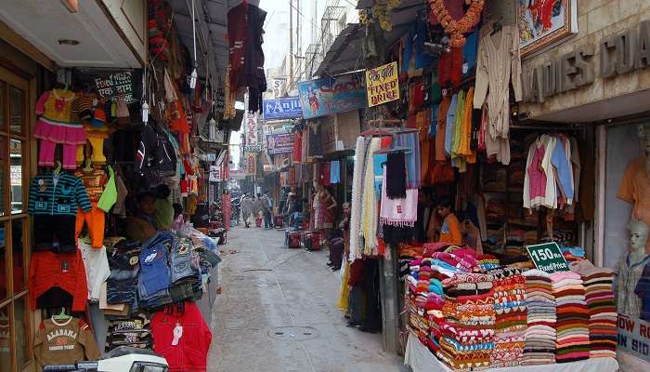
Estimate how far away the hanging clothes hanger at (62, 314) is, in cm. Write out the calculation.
Edges: (51, 319), (65, 307)
Actual size ≈ 18.2 cm
Apparent size = √((65 − 51)² + (319 − 307)²) = 18 px
Focal length ≈ 460 px
Depth = focal length × actual size / apparent size = 460 × 18.2 / 18 = 465.1 cm
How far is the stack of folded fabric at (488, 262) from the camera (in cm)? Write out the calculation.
Edges: (477, 262), (499, 262)
Actual size ≈ 25.8 cm
Apparent size = 499 − 477 = 22 px
Depth = focal length × actual size / apparent size = 460 × 25.8 / 22 = 539.5 cm
